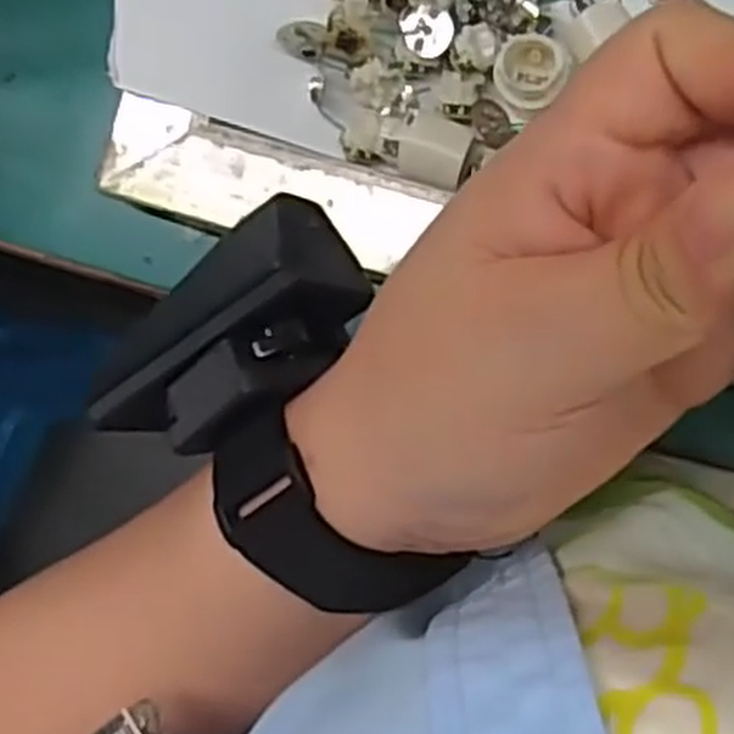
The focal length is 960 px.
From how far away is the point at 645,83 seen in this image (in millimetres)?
162

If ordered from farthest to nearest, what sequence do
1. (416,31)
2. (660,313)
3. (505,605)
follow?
1. (416,31)
2. (505,605)
3. (660,313)

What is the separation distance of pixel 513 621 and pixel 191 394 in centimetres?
8.7

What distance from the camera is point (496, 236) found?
0.176 meters

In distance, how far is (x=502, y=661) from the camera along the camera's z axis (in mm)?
181

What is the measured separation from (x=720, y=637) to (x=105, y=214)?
26.7cm

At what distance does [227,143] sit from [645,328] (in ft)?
0.572

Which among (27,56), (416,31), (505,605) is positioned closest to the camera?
(505,605)

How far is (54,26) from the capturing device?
34.5 cm

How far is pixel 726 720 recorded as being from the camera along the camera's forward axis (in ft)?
0.540

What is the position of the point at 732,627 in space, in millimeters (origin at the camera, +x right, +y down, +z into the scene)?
(75, 53, 190)

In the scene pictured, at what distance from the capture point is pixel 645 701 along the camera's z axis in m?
0.167

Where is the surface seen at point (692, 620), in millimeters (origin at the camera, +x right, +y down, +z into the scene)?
(67, 52, 193)

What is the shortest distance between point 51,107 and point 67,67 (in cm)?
1.5

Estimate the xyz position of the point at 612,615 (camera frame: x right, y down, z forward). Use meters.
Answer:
(0.050, 0.051, 0.193)

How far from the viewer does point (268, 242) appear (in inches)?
8.56

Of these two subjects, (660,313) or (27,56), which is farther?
(27,56)

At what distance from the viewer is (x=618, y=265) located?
0.162 metres

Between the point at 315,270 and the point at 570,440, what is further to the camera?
the point at 315,270

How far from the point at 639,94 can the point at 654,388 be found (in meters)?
0.067

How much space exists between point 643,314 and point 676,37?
47 mm

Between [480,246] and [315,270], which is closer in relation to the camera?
[480,246]

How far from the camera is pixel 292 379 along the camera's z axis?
0.217 m
